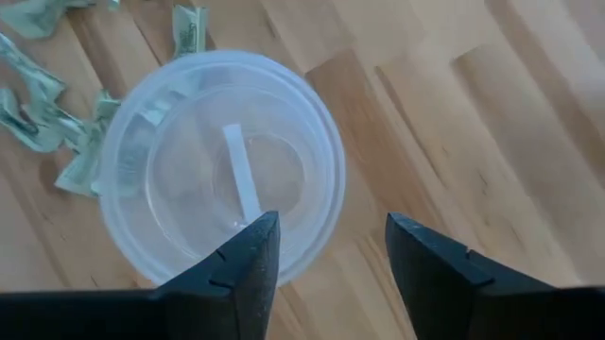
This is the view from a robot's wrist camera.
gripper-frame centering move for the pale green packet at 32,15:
Left by 8.6 inches, then up by 3.3 inches.
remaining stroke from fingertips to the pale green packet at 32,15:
6.4 inches.
